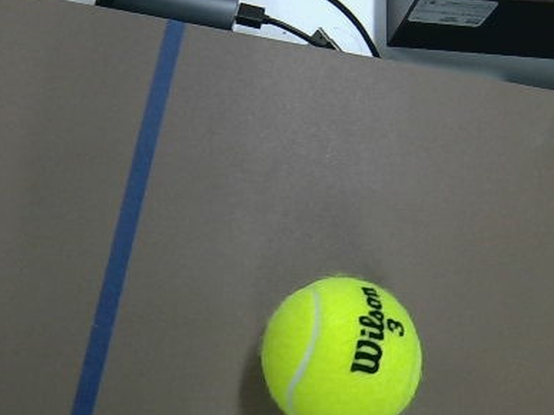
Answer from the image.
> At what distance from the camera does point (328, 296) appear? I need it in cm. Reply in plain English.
The z-distance from the camera to point (328, 296) is 27.7 cm.
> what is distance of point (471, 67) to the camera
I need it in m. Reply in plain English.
From the lens, point (471, 67) is about 0.492 m away.
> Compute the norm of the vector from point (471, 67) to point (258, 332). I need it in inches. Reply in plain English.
The actual distance between point (471, 67) and point (258, 332) is close to 10.9 in.
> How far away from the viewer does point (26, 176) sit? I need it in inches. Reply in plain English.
The z-distance from the camera to point (26, 176) is 12.9 in.
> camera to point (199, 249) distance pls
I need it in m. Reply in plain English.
The distance from the camera to point (199, 249) is 0.330 m.
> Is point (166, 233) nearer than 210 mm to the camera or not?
no
